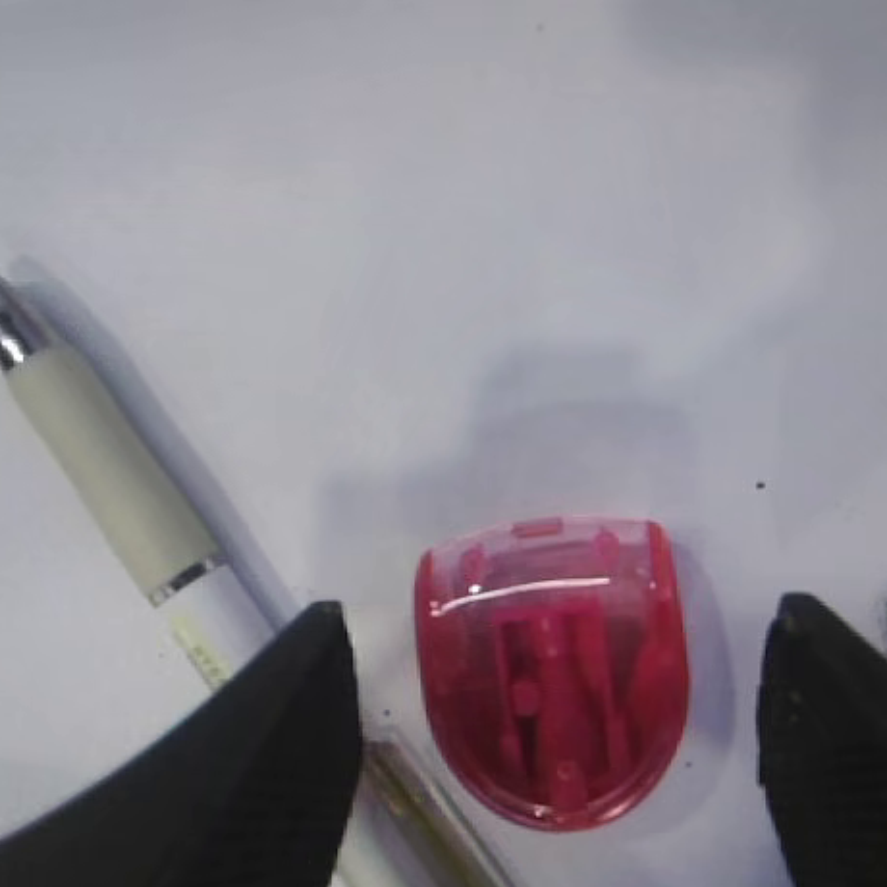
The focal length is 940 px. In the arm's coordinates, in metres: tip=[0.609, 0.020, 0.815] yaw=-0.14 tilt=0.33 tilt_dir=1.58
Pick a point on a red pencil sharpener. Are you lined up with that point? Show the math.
Red pencil sharpener: pixel (556, 664)
Going straight down, the gripper lands at: (553, 603)
Offset right in the picture ≈ 0.000 m
Offset up in the picture ≈ -0.009 m
Picture right, in the arm's axes = (cos(yaw), sin(yaw)) = (cos(-0.14), sin(-0.14)) = (0.990, -0.140)
Picture up, in the arm's axes = (-sin(yaw), cos(yaw)) = (0.140, 0.990)
Move = offset right × picture right + offset up × picture up = 0.000 × (0.990, -0.140) + (-0.009) × (0.140, 0.990) = (-0.001, -0.009) m
New position = tip + move = (0.609, 0.020) + (-0.001, -0.009) = (0.608, 0.011) m
Length of the move = √((-0.001)² + (-0.009)²) = 0.009 m
Lined up (within 0.02 m)? 0.009 < 0.02, so yes
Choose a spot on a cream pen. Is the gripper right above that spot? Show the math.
Cream pen: pixel (112, 463)
Going straight down, the gripper lands at: (553, 603)
Offset right in the picture ≈ -0.064 m
Offset up in the picture ≈ 0.018 m
Picture right, in the arm's axes = (cos(yaw), sin(yaw)) = (cos(-0.14), sin(-0.14)) = (0.990, -0.140)
Picture up, in the arm's axes = (-sin(yaw), cos(yaw)) = (0.140, 0.990)
Move = offset right × picture right + offset up × picture up = -0.064 × (0.990, -0.140) + 0.018 × (0.140, 0.990) = (-0.061, 0.027) m
New position = tip + move = (0.609, 0.020) + (-0.061, 0.027) = (0.548, 0.047) m
Length of the move = √((-0.061)² + 0.027²) = 0.067 m
Lined up (within 0.02 m)? 0.067 ≥ 0.02, so no
